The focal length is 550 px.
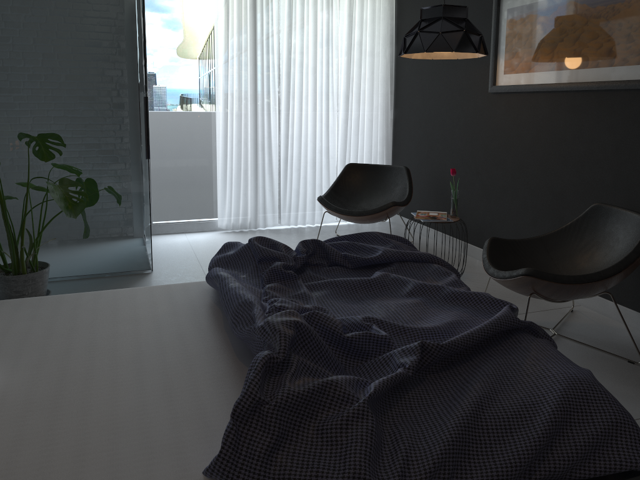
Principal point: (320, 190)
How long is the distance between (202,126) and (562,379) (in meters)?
4.32

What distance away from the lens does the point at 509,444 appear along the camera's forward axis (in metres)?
1.31

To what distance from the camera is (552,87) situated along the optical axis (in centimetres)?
358

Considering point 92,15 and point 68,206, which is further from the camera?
point 92,15

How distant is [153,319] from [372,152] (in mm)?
3942

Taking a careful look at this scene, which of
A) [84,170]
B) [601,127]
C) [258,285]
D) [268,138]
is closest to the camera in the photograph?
[258,285]

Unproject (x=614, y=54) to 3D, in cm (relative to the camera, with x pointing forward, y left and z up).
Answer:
(316, -169, 78)

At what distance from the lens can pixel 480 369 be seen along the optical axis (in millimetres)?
1524

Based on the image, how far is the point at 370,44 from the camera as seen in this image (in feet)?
18.3

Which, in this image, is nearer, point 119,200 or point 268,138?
point 119,200

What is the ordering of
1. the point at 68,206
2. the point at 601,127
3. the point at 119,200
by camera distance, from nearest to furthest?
the point at 68,206 < the point at 601,127 < the point at 119,200

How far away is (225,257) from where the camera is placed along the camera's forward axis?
7.78 ft

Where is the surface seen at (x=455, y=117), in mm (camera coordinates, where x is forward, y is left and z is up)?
(4698, -1157, 626)

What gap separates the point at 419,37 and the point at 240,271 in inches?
83.9

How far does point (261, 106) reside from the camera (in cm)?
528

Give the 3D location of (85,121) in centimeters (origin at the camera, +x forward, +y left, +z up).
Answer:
(375, 159, 47)

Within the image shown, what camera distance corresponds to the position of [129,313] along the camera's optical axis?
2.10m

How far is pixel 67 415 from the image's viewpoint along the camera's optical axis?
1.41 metres

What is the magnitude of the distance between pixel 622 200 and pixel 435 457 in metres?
2.49

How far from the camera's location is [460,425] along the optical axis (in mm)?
1299

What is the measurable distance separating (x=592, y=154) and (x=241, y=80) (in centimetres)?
309

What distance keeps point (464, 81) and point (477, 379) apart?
3.49 metres

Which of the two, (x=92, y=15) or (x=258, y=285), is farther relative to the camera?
(x=92, y=15)
